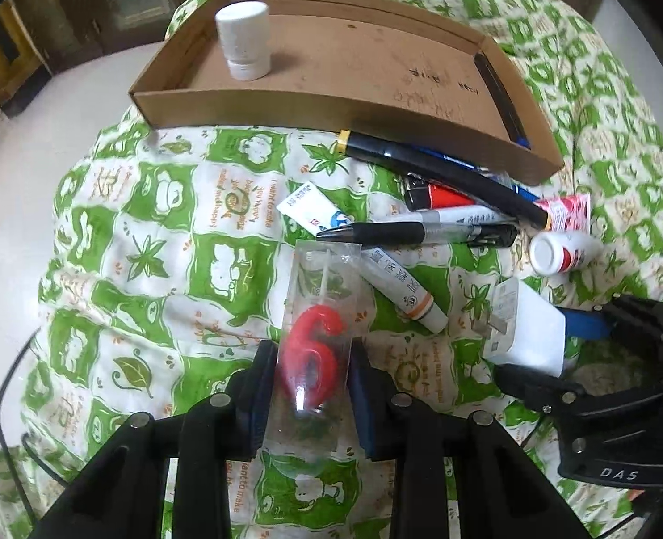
Q1. depth of the spot at pixel (357, 213)
(A) 275 mm
(B) 141 mm
A1. (B) 141 mm

Q2. So how far away from us is the spot at pixel (425, 393) in this picture?
(A) 45 mm
(B) 117 mm
(C) 73 mm
A2. (B) 117 mm

Q3. Give the depth of the spot at pixel (405, 375) relative to the camera.
(A) 70 mm
(B) 120 mm
(C) 41 mm
(D) 24 mm
A3. (B) 120 mm

Q4. Give me the range from the camera to the spot at pixel (469, 373).
(A) 122 mm
(B) 61 mm
A4. (A) 122 mm

Q5. Tell me how far into the scene the spot at pixel (518, 175) sits, measured from the camera.
(A) 163 mm
(B) 269 mm
A5. (A) 163 mm

